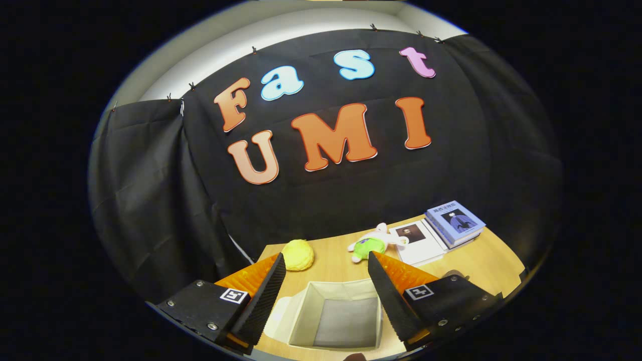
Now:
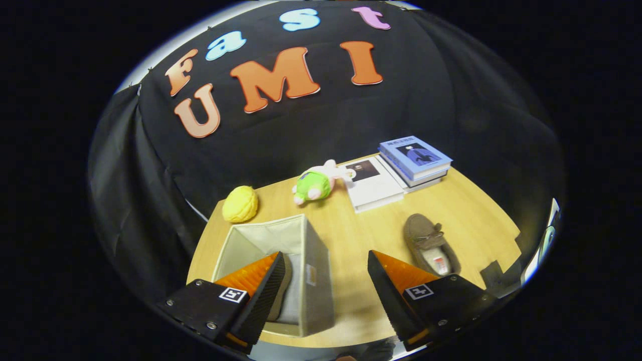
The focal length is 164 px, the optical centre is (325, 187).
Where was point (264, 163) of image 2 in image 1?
[317, 217]
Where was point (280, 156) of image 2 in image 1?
[334, 212]
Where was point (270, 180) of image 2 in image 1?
[321, 233]
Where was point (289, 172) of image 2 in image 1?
[339, 228]
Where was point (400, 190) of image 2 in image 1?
[441, 251]
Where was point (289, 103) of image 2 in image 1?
[347, 165]
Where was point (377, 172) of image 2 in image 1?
[423, 236]
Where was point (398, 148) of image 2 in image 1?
[443, 215]
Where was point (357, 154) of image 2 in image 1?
[402, 214]
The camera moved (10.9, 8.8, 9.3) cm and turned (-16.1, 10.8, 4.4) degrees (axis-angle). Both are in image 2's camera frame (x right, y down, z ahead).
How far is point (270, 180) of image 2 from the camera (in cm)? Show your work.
Same point in image 1: (321, 233)
Lens distortion: too large to triangulate
Estimated depth ≈ 85.2 cm
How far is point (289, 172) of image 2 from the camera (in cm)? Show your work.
Same point in image 1: (339, 228)
Lens distortion: too large to triangulate
Estimated depth ≈ 83.6 cm
